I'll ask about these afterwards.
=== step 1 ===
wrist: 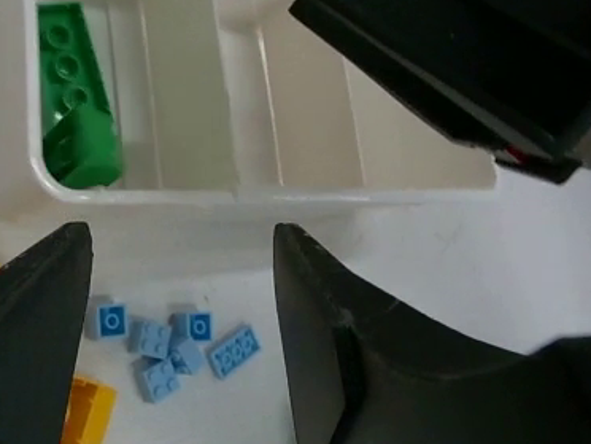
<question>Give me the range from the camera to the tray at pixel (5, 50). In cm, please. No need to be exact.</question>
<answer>21 centimeters</answer>
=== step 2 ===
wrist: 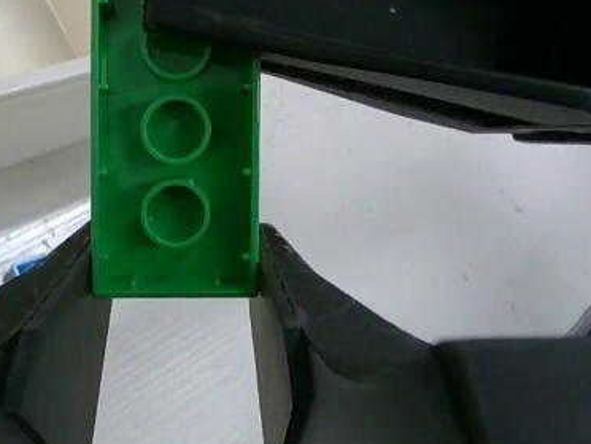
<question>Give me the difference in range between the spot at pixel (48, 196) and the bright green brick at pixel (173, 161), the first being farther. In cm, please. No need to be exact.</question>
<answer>17 centimeters</answer>
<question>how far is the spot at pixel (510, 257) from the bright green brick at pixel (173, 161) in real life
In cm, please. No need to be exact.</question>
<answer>38 centimeters</answer>
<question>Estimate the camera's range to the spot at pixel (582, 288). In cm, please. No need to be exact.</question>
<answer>49 centimeters</answer>
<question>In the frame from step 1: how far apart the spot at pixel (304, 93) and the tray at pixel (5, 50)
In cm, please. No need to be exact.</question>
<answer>18 centimeters</answer>
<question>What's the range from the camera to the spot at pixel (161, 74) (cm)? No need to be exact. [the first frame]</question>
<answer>31 centimeters</answer>
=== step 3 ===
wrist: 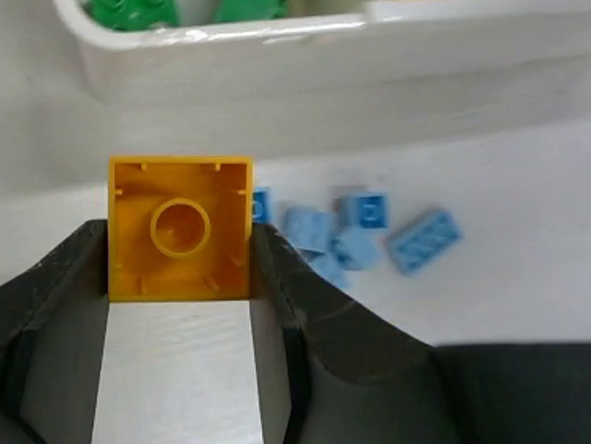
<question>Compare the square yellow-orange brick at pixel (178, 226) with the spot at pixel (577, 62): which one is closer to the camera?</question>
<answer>The square yellow-orange brick at pixel (178, 226)</answer>
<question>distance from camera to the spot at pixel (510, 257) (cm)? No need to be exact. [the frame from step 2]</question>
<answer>46 centimeters</answer>
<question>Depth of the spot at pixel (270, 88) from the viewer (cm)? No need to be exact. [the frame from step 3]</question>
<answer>24 centimeters</answer>
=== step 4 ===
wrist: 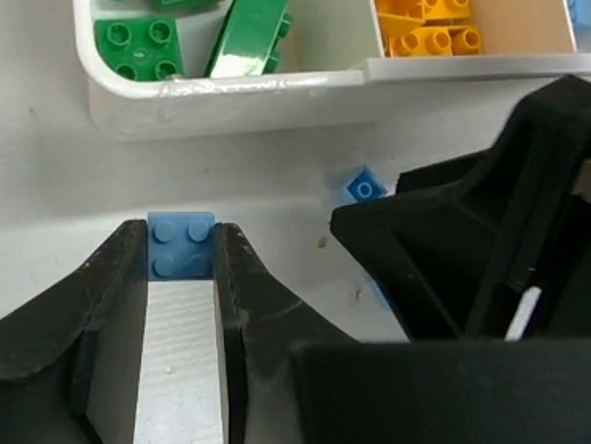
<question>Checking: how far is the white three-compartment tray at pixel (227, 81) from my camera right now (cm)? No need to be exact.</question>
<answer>16 centimeters</answer>
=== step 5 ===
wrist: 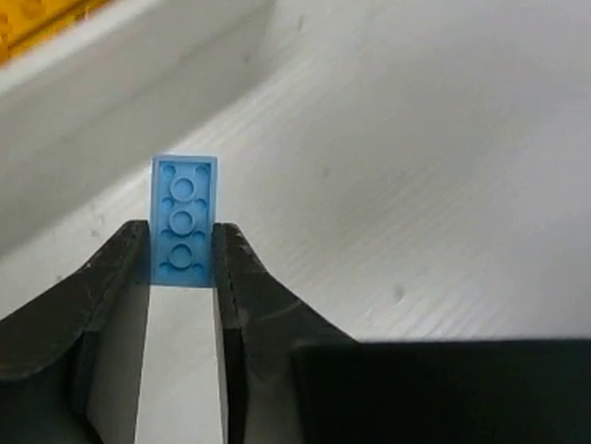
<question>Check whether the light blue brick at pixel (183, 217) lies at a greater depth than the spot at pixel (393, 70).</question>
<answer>No</answer>
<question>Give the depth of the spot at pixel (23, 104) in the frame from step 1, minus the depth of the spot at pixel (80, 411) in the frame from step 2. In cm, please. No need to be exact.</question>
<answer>8 centimeters</answer>
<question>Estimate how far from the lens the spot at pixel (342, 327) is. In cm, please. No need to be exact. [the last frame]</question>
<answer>27 centimeters</answer>
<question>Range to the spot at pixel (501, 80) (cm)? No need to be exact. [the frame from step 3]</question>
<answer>29 centimeters</answer>
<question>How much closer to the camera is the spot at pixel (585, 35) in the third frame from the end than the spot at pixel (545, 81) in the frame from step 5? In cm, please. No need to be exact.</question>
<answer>6 centimeters</answer>
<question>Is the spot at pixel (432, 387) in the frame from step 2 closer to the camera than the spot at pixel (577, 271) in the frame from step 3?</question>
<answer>Yes</answer>
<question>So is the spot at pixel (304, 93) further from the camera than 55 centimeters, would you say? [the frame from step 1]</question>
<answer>No</answer>
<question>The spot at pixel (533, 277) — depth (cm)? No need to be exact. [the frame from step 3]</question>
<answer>29 centimeters</answer>
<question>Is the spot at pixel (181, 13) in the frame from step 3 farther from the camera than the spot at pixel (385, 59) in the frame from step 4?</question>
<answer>Yes</answer>
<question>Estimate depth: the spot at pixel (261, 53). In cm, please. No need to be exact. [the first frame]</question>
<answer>38 centimeters</answer>
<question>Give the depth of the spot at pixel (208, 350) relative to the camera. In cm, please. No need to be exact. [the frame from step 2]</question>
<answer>31 centimeters</answer>
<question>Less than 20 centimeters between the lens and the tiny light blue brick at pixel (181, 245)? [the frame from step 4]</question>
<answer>Yes</answer>
